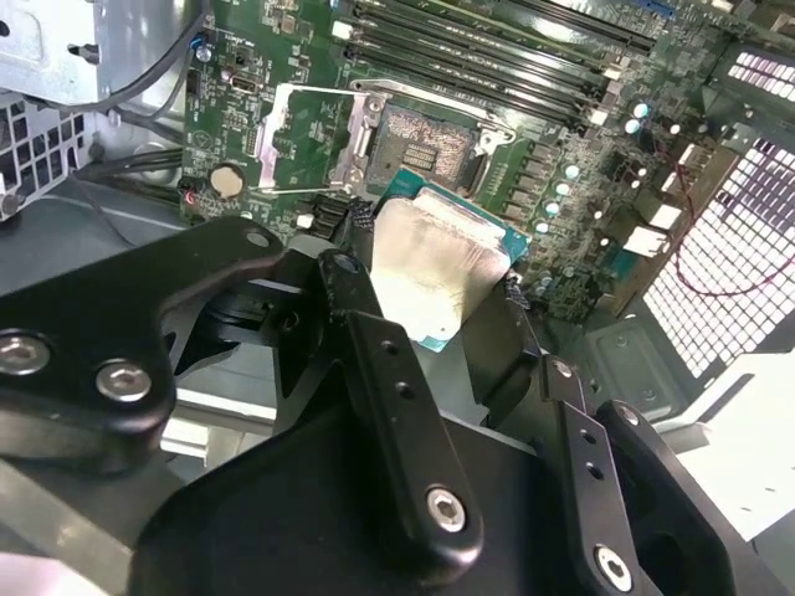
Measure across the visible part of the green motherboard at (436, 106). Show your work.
True size ≈ 27.7 cm
Endpoints: (206, 43), (660, 168)
Apparent size = sqrt((660 - 206)^2 + (168 - 43)^2) = 471 px
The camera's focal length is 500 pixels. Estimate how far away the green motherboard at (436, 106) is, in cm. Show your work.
Depth = focal length * true size / apparent size = 500 * 27.7 / 471 = 29.4 cm
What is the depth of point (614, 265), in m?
0.342
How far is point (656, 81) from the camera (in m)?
0.277
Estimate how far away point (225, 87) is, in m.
0.285
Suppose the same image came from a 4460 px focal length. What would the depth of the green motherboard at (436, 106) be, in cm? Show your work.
Depth = focal length * true size / apparent size = 4460 * 27.7 / 471 = 262.3 cm
